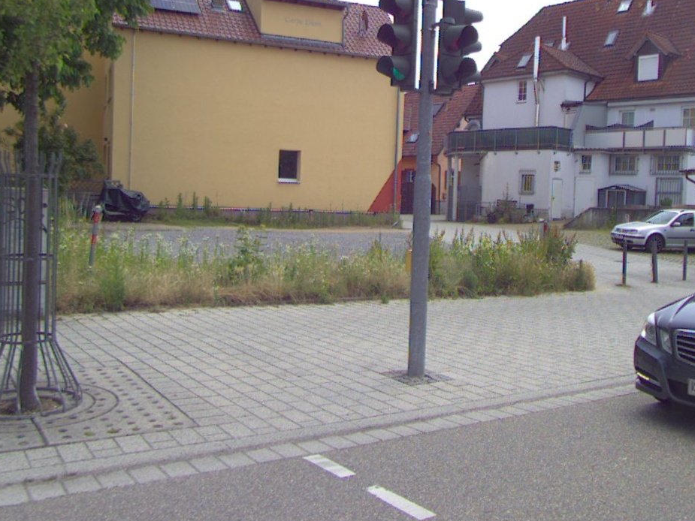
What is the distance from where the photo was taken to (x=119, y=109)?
2634 cm

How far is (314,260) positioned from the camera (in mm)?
13246

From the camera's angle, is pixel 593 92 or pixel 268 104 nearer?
pixel 268 104

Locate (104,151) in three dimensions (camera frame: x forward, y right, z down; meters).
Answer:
(28.36, -9.39, -4.04)

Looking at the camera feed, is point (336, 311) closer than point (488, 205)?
Yes

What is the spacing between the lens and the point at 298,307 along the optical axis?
1005 centimetres

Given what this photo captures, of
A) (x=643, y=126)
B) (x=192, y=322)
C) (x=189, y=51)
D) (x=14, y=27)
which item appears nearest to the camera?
(x=14, y=27)

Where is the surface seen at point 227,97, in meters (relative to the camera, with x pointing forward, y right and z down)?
(27.81, -4.56, -5.94)

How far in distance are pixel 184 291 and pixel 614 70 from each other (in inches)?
1507

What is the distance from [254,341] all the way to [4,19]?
4021 mm

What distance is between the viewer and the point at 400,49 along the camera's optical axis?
254 inches

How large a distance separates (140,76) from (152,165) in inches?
123

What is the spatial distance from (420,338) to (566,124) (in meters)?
34.1

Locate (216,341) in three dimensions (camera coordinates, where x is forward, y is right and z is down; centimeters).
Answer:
(777, -137, 80)

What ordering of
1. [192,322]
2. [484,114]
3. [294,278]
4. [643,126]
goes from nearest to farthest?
[192,322] → [294,278] → [643,126] → [484,114]

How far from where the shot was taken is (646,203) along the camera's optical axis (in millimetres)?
31172

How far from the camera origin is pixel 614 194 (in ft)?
125

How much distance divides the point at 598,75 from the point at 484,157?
876 cm

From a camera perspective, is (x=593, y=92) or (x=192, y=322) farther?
(x=593, y=92)

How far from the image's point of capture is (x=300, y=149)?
29204 millimetres

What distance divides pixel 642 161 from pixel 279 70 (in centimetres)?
2055

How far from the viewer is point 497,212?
3879cm

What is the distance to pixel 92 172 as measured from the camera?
1002 inches
